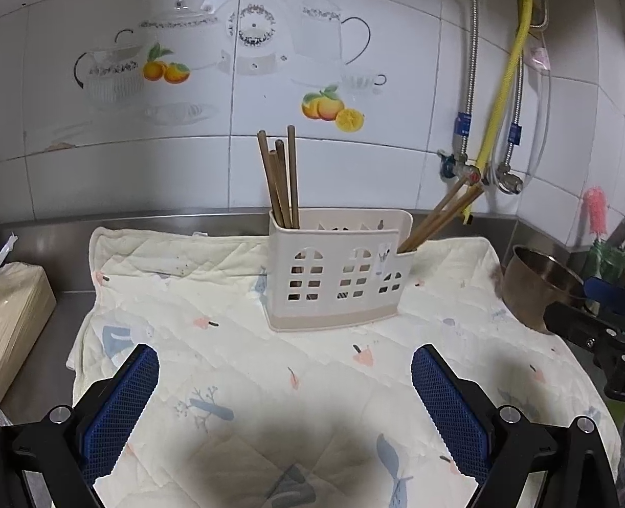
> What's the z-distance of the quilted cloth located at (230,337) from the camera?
approx. 0.371 m
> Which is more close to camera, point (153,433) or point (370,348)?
point (153,433)
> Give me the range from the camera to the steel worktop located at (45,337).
approx. 0.305 m
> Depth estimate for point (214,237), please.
approx. 0.423 m
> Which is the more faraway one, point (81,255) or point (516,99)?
point (516,99)
